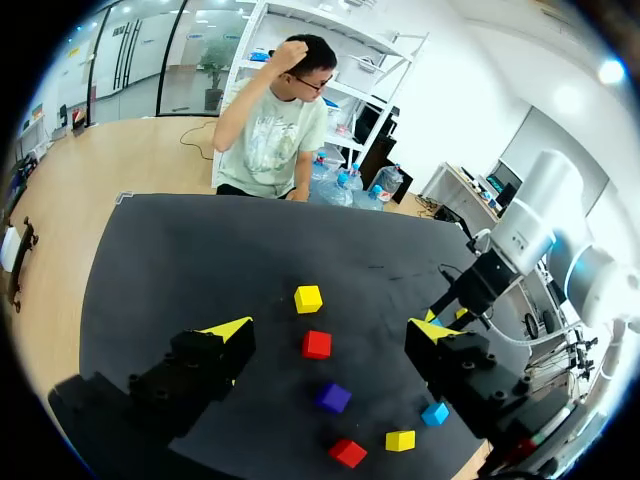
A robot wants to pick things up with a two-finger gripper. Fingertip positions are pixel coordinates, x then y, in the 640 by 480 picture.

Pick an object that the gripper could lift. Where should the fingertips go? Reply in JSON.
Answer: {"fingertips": [[296, 337], [330, 357]]}

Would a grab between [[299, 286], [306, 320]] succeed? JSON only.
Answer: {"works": true}

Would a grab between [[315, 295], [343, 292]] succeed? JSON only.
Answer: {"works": false, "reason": "finger_hits_object"}

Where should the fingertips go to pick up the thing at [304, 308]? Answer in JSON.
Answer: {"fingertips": [[290, 286], [324, 316]]}

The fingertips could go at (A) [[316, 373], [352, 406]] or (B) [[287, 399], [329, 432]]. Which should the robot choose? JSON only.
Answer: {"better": "A", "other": "misses"}

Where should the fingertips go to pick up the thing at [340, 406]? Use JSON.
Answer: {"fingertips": [[311, 388], [345, 408]]}

